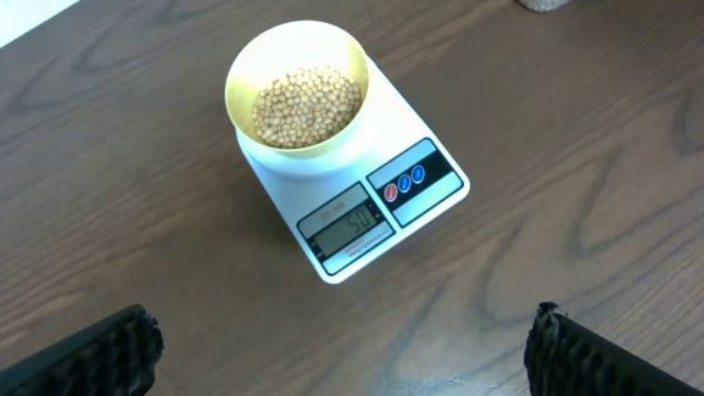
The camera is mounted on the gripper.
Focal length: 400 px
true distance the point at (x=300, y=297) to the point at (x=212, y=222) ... 11.2 cm
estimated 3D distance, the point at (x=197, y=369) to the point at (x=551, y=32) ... 45.9 cm
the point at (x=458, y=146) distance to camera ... 36.9 cm
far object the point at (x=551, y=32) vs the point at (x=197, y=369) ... The point at (x=551, y=32)
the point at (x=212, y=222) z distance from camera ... 37.1 cm
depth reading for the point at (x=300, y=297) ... 34.0 cm
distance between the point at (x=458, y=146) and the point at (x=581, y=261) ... 14.1 cm
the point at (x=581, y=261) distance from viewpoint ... 32.6 cm
